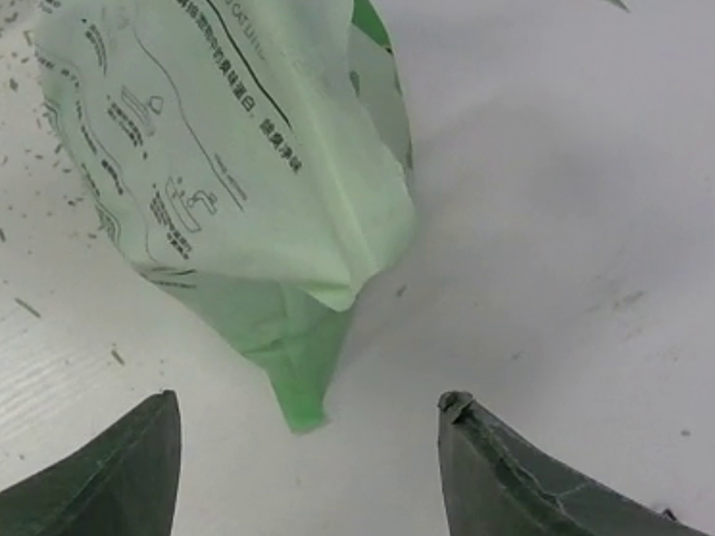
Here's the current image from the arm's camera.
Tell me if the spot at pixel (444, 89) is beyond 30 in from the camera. no
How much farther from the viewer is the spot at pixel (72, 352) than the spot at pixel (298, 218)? 5.0 in
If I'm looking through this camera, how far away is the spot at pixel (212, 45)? 10.4 in
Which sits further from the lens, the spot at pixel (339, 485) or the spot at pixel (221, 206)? the spot at pixel (339, 485)
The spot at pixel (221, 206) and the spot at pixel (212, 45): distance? 2.2 in
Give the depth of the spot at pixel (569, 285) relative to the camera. 16.9 in
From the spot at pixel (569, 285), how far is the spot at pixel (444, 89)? 5.5 in
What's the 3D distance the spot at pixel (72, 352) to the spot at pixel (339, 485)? 6.1 in
